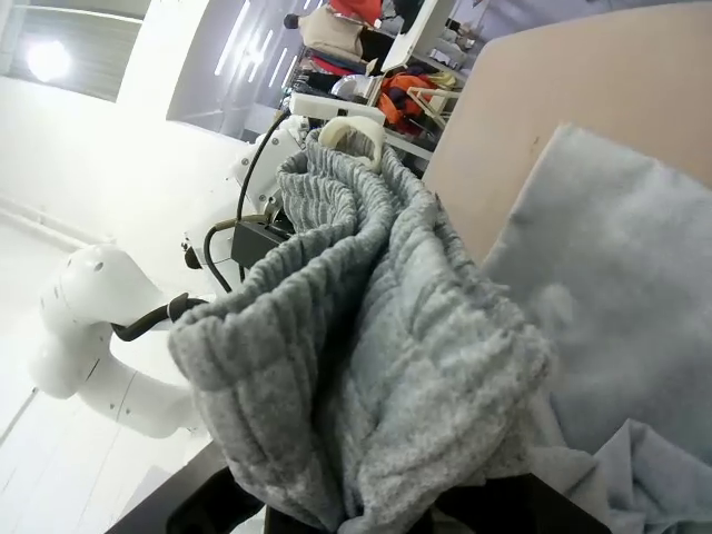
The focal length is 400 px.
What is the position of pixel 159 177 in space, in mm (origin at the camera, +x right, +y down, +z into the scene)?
(-2022, -1033, 3723)

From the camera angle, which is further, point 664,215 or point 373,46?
point 373,46

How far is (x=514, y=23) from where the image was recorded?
2519mm

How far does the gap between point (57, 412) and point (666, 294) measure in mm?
3733

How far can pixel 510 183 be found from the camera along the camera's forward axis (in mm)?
411

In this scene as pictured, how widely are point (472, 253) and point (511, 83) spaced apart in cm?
24.4

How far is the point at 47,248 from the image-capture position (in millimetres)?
3656

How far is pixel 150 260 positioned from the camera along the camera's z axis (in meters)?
4.036

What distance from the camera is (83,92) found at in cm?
323.2

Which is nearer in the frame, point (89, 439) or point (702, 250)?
point (702, 250)

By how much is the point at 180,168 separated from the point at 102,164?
0.913m

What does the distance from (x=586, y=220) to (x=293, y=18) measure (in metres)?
4.063

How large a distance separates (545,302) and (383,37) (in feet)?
12.890

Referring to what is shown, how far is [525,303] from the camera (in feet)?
1.062

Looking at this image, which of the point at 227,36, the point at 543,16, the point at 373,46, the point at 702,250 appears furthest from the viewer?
the point at 227,36

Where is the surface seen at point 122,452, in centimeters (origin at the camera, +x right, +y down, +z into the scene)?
(-186.8, 139.3, 263.9)

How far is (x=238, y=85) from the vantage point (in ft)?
18.454

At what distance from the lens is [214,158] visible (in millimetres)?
3728

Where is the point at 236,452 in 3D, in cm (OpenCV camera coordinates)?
(-2.6, 3.7, 7.9)

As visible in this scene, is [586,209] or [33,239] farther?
[33,239]

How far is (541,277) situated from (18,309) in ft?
14.395

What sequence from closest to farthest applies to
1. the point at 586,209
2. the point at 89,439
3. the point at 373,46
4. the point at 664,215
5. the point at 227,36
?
the point at 664,215 → the point at 586,209 → the point at 89,439 → the point at 373,46 → the point at 227,36

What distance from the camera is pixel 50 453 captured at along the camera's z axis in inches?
87.95
